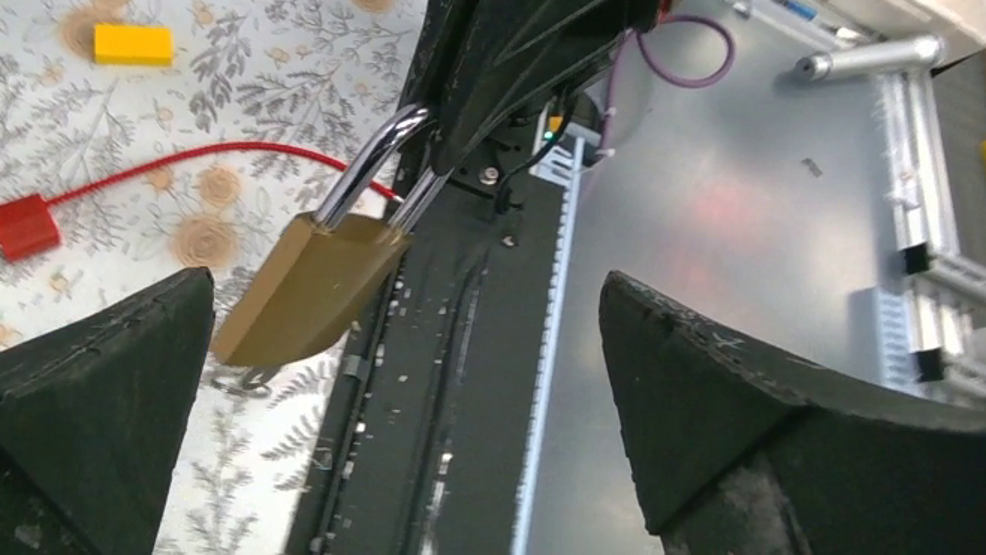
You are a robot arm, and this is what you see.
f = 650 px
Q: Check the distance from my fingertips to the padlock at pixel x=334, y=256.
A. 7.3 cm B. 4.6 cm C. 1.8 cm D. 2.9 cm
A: B.
